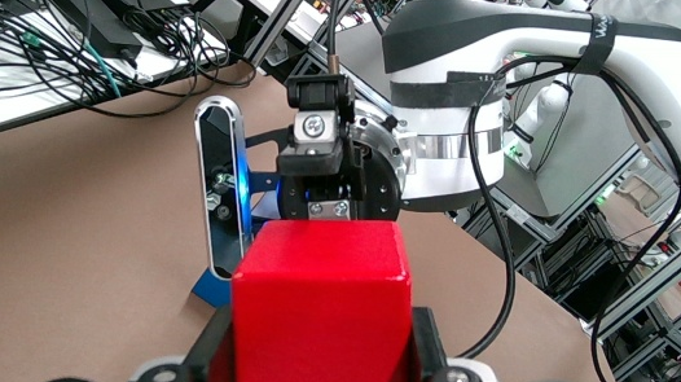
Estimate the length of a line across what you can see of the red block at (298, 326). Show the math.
True span ~ 5.0 cm
Endpoints: (234, 326), (411, 326)
Span in pixels = 411 - 234 = 177 px
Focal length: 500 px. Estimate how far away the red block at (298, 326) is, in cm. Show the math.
Depth = focal length * true span / span in pixels = 500 * 5.0 / 177 = 14.1 cm
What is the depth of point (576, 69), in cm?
42.1
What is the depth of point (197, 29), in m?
1.191
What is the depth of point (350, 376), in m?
0.142
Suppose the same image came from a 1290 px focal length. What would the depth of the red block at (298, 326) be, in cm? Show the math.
Depth = focal length * true span / span in pixels = 1290 * 5.0 / 177 = 36.4 cm
